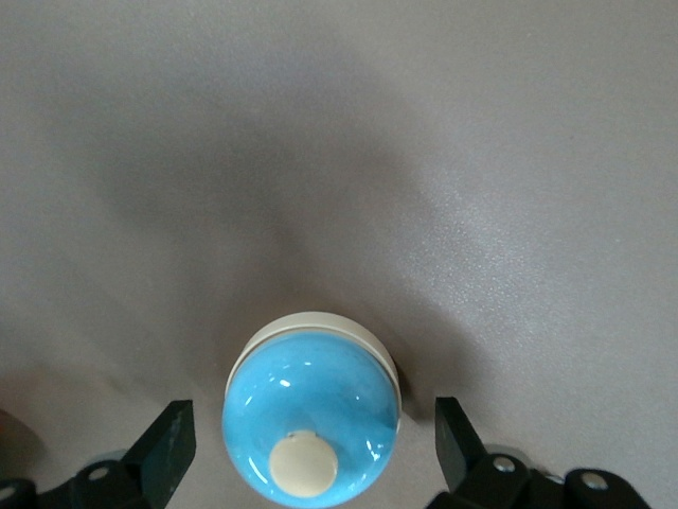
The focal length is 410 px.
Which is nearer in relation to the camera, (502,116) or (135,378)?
(502,116)

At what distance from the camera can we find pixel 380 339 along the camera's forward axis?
15.2cm

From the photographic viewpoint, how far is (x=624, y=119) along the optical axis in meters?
0.135

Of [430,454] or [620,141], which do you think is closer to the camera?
[620,141]

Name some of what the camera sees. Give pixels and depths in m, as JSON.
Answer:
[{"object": "blue bell", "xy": [313, 429], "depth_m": 0.117}]

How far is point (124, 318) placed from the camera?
15.4 cm

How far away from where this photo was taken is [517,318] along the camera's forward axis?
148mm

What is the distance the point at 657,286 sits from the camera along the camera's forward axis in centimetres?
14.4

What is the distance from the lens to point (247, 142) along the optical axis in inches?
5.58

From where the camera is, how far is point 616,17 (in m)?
0.131

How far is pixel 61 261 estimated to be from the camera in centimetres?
15.1

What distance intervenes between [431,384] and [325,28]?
131 millimetres

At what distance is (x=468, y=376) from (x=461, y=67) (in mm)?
109

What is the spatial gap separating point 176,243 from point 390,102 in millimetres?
90

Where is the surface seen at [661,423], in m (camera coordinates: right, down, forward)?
(0.119, 0.062, 0.152)

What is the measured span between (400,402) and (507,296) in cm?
5.4

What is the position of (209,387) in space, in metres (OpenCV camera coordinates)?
(-0.051, 0.051, 0.157)
